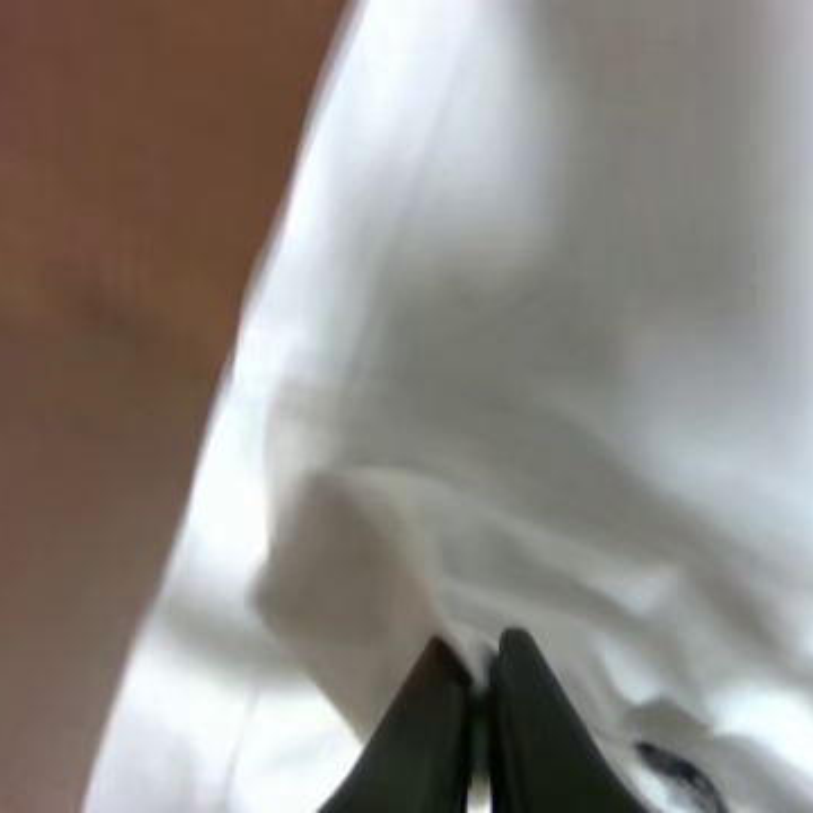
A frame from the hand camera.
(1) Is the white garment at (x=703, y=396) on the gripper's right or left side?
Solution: right
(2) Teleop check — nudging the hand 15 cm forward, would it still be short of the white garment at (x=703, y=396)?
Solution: no
